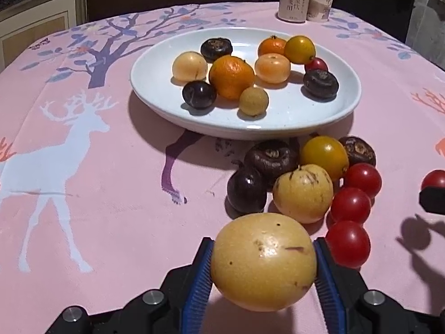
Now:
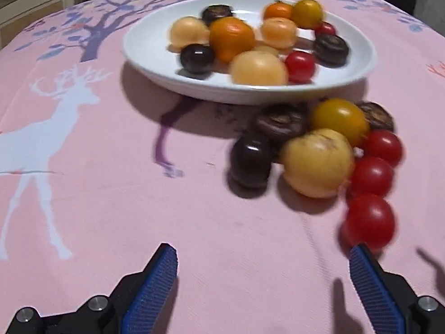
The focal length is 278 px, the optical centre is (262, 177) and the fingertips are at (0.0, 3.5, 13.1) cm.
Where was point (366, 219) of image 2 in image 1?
[344, 242]
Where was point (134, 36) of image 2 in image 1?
[140, 68]
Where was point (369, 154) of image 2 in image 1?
[349, 185]
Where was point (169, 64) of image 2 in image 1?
[173, 98]
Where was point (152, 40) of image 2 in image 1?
[157, 72]
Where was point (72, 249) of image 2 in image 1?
[90, 263]
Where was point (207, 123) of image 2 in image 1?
[208, 155]
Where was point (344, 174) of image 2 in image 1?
[325, 204]
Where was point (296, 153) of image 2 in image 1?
[285, 186]
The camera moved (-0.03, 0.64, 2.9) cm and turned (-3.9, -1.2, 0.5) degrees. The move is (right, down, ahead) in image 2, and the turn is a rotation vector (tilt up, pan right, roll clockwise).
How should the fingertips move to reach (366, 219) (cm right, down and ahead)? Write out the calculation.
Match in image 1: (344, 242)
Lens distortion: too large to triangulate
Estimated depth ≈ 13.1 cm
Right of the camera ≈ 5.2 cm
Down from the camera ≈ 2.1 cm
Offset = (right, down, depth) - fingertips = (5.2, 2.1, 13.1) - (0.0, 3.5, 13.1) = (5.2, -1.4, 0.0) cm
Between the fingers? no
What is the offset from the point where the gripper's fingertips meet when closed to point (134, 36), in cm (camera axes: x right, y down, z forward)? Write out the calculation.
Match in image 1: (140, 68)
Lens distortion: too large to triangulate
Estimated depth ≈ 23.6 cm
Right of the camera ≈ -13.1 cm
Down from the camera ≈ -14.4 cm
Offset = (right, down, depth) - fingertips = (-13.1, -14.4, 23.6) - (0.0, 3.5, 13.1) = (-13.1, -17.9, 10.5) cm
Between the fingers? no
